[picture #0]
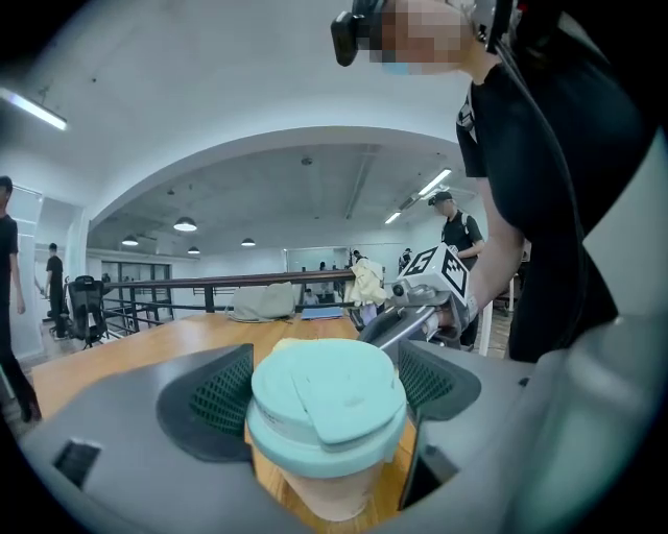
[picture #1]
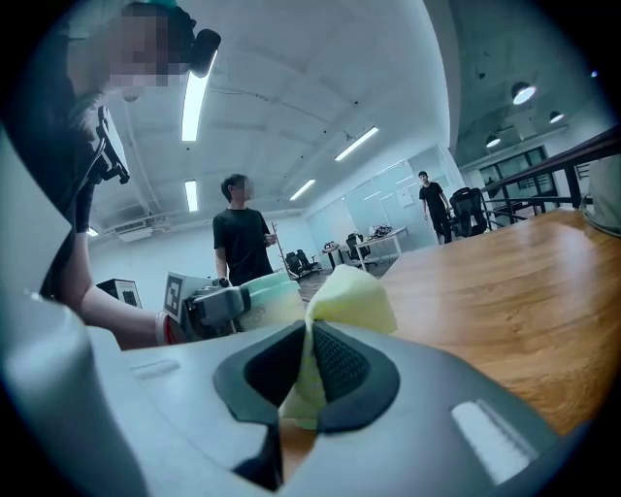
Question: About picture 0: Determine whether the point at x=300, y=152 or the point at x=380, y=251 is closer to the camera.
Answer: the point at x=300, y=152

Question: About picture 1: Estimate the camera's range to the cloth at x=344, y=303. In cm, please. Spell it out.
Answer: twelve centimetres

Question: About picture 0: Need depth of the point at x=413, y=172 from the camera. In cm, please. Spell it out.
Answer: three hundred forty-one centimetres

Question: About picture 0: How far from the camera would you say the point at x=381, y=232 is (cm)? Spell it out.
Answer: six hundred fifteen centimetres

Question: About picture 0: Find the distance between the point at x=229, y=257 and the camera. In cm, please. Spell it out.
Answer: five hundred thirty-seven centimetres

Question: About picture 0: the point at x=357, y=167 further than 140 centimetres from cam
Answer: yes

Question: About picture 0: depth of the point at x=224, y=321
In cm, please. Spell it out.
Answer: seventy-one centimetres

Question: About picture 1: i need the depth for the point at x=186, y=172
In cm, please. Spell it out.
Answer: two hundred seventy-one centimetres

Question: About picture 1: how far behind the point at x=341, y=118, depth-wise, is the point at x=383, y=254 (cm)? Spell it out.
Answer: one hundred ten centimetres

